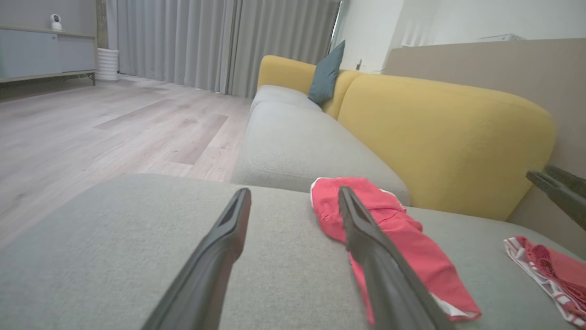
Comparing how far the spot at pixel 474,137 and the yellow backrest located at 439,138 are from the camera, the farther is the yellow backrest located at 439,138.
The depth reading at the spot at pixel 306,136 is 34.2 inches.
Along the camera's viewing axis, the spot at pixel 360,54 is 87.0 inches out.
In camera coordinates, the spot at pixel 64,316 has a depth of 7.2 inches.
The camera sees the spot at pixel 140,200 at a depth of 13.7 inches.
